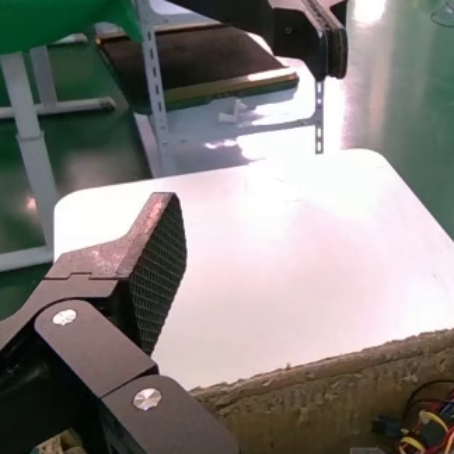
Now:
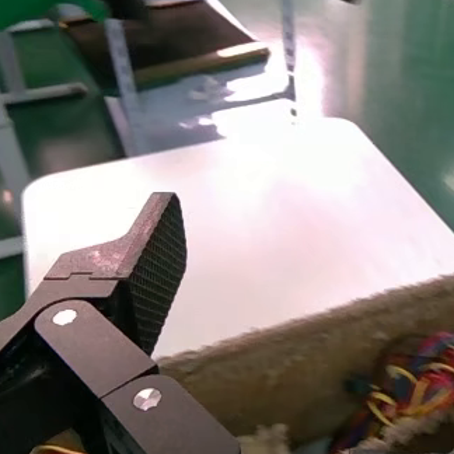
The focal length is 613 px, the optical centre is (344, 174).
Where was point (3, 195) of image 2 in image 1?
[29, 204]
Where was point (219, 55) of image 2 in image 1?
[249, 79]
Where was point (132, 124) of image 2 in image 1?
[160, 142]
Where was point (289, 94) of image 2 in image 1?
[316, 121]
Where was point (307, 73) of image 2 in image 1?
[333, 101]
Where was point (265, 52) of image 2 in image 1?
[294, 78]
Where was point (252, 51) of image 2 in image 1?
[281, 76]
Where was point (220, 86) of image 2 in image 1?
[249, 109]
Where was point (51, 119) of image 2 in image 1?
[80, 132]
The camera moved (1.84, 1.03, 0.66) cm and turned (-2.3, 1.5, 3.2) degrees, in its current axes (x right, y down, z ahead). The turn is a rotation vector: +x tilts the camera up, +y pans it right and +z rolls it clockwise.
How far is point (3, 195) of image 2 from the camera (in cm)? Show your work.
Match in image 1: (29, 204)
Lens distortion: small
With the camera's turn undone = (29, 204) rotated by (2.3, -1.5, -3.2) degrees = (11, 198)
Shift in x = 11 - 3 = 8 px, too small to triangulate
Depth by eye ≈ 191.6 cm
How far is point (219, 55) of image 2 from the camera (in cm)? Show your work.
Match in image 1: (249, 79)
Lens distortion: small
With the camera's turn undone = (249, 79) rotated by (2.3, -1.5, -3.2) degrees = (226, 59)
Shift in x = 226 - 219 = 7 px, too small to triangulate
Depth by eye ≈ 185.2 cm
